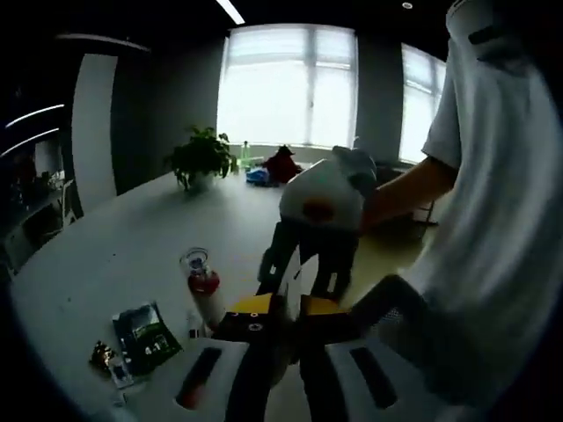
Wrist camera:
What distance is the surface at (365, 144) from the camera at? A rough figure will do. 7 feet
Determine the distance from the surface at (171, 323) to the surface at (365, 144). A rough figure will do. 8 feet
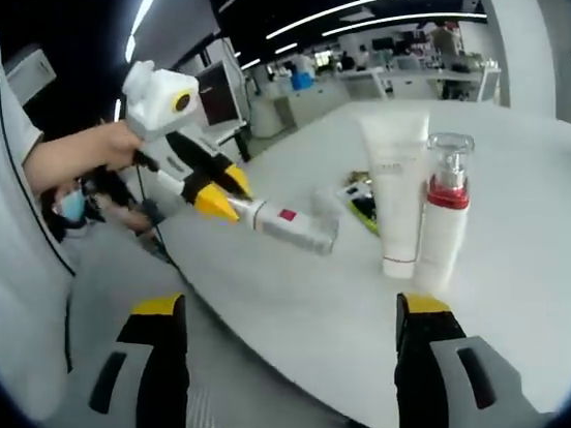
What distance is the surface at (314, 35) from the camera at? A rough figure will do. 13 feet
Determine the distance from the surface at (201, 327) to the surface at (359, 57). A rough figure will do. 18 feet
